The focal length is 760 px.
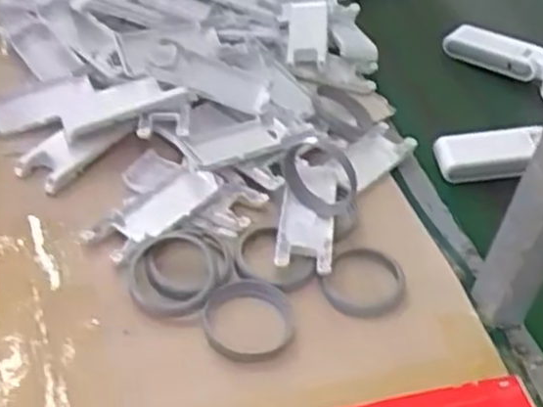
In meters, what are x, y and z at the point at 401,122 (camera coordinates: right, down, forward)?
(0.119, -0.074, 0.692)

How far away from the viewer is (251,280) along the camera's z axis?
52.4 centimetres

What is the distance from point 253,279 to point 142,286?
75 millimetres

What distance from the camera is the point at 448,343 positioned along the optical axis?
1.666 ft

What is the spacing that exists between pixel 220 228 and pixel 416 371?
0.573ft

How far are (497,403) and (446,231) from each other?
0.531ft

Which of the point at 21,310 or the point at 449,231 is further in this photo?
the point at 449,231

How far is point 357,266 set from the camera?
1.787 feet

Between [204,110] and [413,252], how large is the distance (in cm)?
20.7

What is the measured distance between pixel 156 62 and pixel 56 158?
111mm

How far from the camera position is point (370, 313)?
0.52m

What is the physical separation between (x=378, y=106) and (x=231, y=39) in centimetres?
14.8

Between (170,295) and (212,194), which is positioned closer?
(170,295)

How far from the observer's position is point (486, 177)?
653 mm

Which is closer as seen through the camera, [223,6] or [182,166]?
[182,166]

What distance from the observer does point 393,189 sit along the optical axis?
2.045ft

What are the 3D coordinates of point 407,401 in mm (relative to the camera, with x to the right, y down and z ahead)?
(85, 124, 473)

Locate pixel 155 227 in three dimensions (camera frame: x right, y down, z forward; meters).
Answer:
(-0.084, 0.017, 0.551)

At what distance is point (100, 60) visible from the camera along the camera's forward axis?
62.9cm

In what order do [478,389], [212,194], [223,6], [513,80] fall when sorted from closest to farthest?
[478,389] < [212,194] < [223,6] < [513,80]

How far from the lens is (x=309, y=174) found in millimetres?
593

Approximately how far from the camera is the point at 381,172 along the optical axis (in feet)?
2.10

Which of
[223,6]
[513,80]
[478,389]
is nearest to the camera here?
[478,389]
